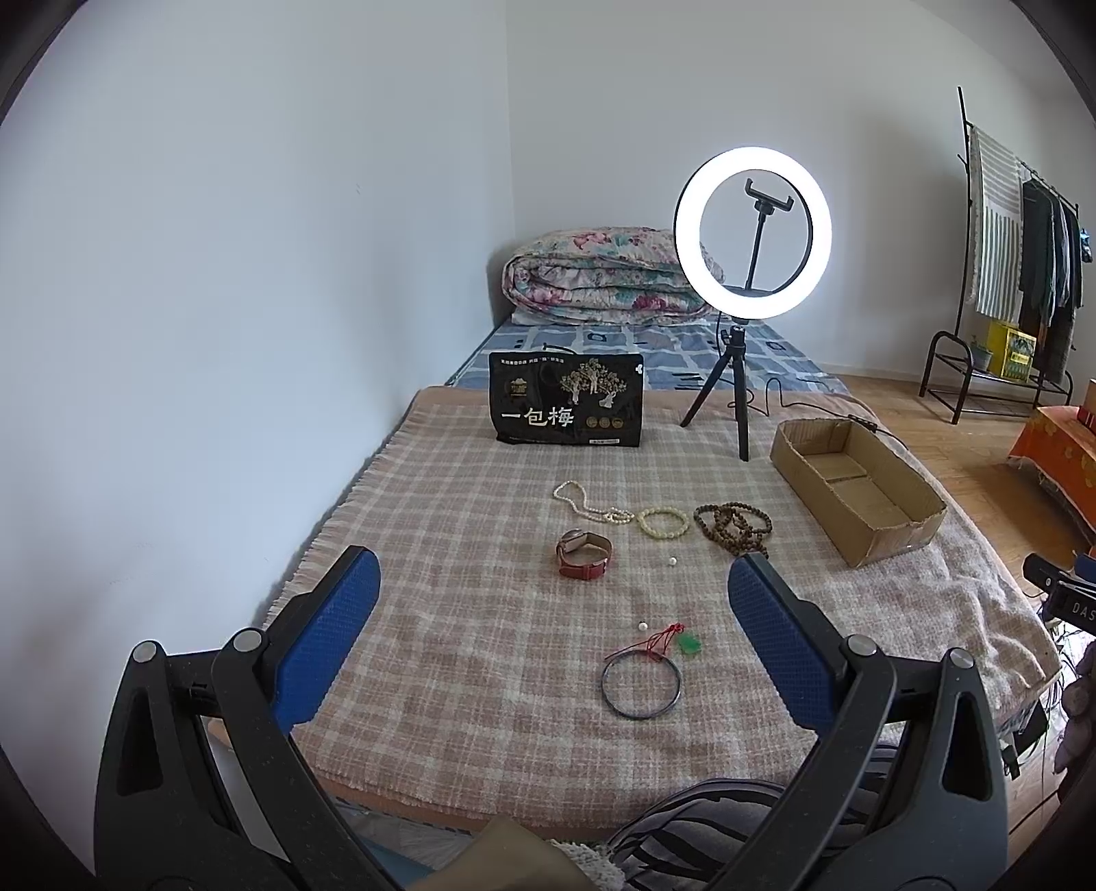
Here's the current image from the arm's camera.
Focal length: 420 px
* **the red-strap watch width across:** 60 millimeters.
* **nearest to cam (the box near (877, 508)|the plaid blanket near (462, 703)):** The plaid blanket.
